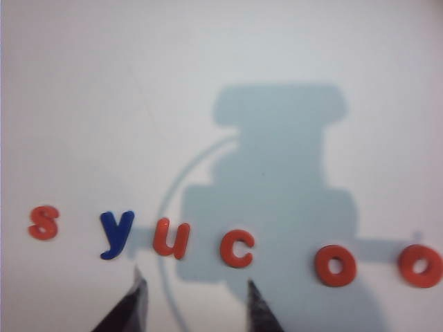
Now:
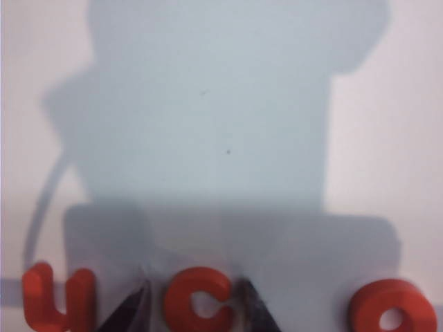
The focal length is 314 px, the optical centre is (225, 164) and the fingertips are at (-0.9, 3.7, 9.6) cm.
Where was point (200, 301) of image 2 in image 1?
[237, 247]
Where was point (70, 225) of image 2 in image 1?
[186, 197]
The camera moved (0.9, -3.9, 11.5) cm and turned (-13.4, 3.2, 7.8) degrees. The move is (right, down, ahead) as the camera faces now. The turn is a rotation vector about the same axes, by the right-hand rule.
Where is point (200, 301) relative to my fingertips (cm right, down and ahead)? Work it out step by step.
Match in image 1: (237, 247)
Lens distortion: small
With the camera's turn undone = (237, 247) rotated by (13.4, -3.2, -7.8) degrees = (225, 171)
Disparity in y = 171 - 301 = -130 px
Pixels from centre = 171 - 164 = 7 px
Depth = (focal length * move down - pixels from centre * move ahead) / disparity = (314 * (-3.9) - 7 * 11.5) / (-130) = (-1224.6 - 80.5) / (-130) = -1305.1 / (-130) = 10.0 cm
Right of the camera = (x - centre x) * depth / focal length = (200 - 225) * 10.0 / 314 = -0.8 cm
Down from the camera = (y - centre y) * depth / focal length = (301 - 164) * 10.0 / 314 = 4.4 cm
Offset = (right, down, depth) - fingertips = (-0.8, 4.4, 10.0) - (-0.9, 3.7, 9.6) = (0.1, 0.7, 0.4) cm
Would closing now pinch that exact spot? yes
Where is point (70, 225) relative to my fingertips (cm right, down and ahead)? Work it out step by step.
Match in image 1: (186, 197)
Lens distortion: small
With the camera's turn undone = (186, 197) rotated by (13.4, -3.2, -7.8) degrees = (168, 130)
Disparity in x = 168 - 70 = 98 px
Pixels from centre = 168 - 225 = -57 px
Depth = (focal length * move right - pixels from centre * move ahead) / disparity = (314 * 0.9 - (-57) * 11.5) / 98 = (282.6 - (-655.5)) / 98 = 938.1 / 98 = 9.6 cm
Right of the camera = (x - centre x) * depth / focal length = (70 - 225) * 9.6 / 314 = -4.7 cm
Down from the camera = (y - centre y) * depth / focal length = (225 - 164) * 9.6 / 314 = 1.9 cm
Offset = (right, down, depth) - fingertips = (-4.7, 1.9, 9.6) - (-0.9, 3.7, 9.6) = (-3.8, -1.8, 0.0) cm
Would closing now pinch that exact spot? maybe
